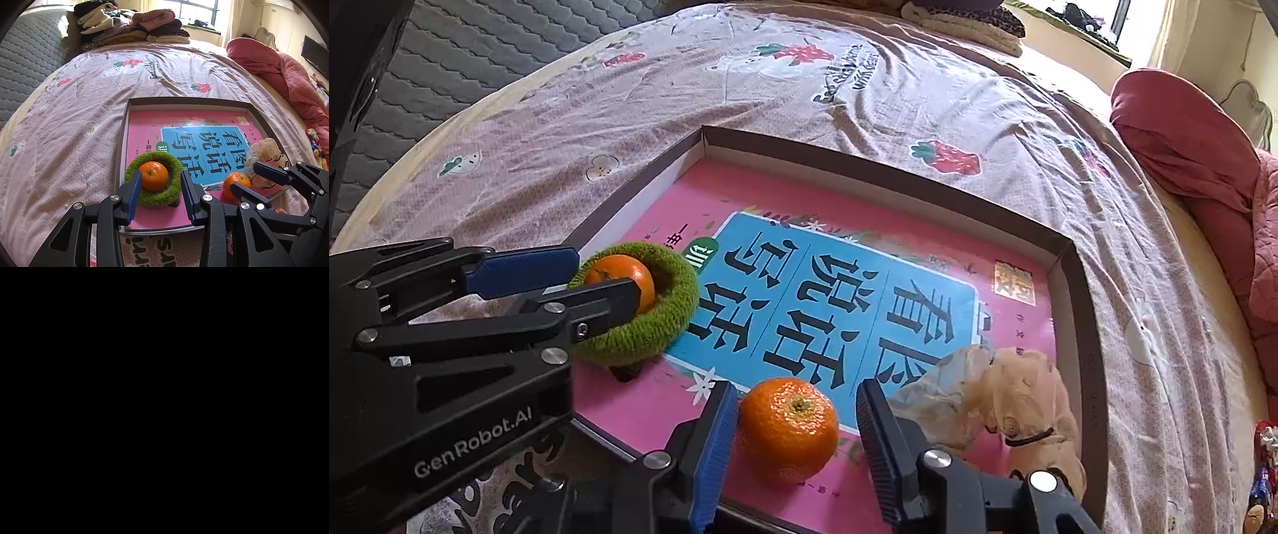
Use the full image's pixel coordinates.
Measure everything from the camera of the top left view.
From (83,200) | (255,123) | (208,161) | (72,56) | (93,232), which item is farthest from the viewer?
(72,56)

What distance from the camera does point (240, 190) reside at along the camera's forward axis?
10.6cm

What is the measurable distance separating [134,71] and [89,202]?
386mm

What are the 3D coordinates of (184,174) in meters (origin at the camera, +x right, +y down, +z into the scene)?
(0.020, 0.030, 0.109)

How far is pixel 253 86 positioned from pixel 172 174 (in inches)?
21.29

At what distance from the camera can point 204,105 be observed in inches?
10.21

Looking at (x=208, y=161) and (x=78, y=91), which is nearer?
(x=208, y=161)

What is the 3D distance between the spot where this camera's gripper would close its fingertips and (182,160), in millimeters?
63

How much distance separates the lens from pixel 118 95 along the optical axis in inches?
10.78

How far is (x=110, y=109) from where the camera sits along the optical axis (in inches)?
9.63

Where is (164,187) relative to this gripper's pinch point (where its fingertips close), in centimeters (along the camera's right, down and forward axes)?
(0.3, 1.9, 1.0)

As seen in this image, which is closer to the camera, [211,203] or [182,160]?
[211,203]

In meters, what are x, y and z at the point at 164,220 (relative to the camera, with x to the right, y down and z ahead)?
(0.003, 0.095, 0.131)

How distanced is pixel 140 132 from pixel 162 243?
17.4 centimetres

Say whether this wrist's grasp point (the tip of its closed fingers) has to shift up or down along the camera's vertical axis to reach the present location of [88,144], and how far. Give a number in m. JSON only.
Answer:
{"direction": "up", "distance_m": 0.029}

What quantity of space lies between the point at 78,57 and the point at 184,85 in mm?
727

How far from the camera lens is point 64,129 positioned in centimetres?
20.3

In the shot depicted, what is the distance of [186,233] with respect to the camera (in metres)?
0.121

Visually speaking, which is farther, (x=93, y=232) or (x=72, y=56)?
(x=72, y=56)

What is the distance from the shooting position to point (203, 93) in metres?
0.320

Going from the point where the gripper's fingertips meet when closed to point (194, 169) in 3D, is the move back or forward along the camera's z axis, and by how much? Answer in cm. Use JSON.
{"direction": "forward", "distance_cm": 4.6}

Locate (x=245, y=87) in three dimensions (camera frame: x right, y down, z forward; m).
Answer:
(0.319, -0.206, 0.378)

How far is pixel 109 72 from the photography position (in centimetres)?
35.8

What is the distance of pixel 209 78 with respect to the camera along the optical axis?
0.381 meters

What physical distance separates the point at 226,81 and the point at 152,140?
0.381 metres

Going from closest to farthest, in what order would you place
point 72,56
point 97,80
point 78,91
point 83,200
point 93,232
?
1. point 93,232
2. point 83,200
3. point 78,91
4. point 97,80
5. point 72,56

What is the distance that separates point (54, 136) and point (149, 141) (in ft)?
0.661
